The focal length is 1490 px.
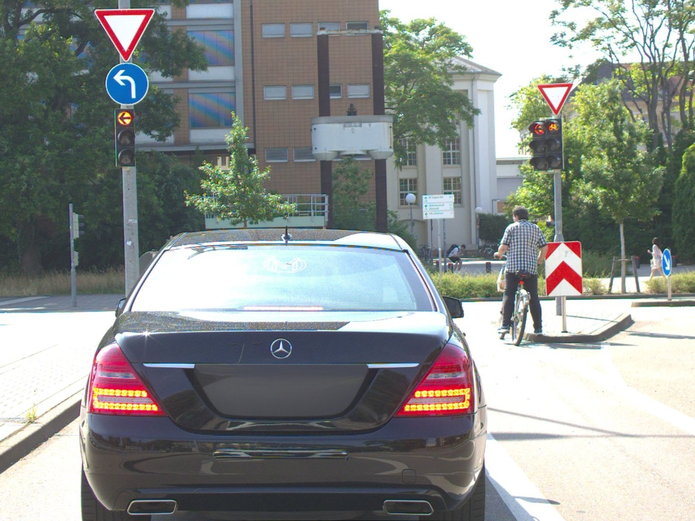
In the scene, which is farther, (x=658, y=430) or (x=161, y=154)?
(x=161, y=154)

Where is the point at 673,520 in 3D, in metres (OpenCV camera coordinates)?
(1.74, 1.37, 7.94)

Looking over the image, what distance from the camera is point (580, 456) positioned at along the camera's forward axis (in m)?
10.3

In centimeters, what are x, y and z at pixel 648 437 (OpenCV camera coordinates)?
(225, 132, 1118)

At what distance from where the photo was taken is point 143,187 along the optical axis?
60.6m

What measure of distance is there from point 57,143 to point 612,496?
52920mm

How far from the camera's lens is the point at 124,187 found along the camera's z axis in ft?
198

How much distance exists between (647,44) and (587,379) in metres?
64.8

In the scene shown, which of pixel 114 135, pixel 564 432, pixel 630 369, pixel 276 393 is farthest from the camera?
pixel 114 135

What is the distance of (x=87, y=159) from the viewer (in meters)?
59.6

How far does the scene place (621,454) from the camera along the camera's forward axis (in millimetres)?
10404

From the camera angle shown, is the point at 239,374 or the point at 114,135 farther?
the point at 114,135

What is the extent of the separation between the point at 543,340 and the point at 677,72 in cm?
5694

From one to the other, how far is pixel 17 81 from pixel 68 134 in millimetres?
3318

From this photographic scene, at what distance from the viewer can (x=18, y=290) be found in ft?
191

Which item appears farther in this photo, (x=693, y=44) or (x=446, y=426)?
(x=693, y=44)

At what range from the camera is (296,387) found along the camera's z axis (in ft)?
19.8

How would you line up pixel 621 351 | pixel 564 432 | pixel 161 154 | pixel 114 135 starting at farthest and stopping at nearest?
1. pixel 161 154
2. pixel 114 135
3. pixel 621 351
4. pixel 564 432

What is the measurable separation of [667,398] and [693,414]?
1.16m

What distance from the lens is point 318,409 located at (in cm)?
602

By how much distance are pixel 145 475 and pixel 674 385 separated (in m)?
9.88

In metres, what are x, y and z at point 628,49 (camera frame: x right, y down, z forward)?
(14.88, -11.10, 79.02)

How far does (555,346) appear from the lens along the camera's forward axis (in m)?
19.9
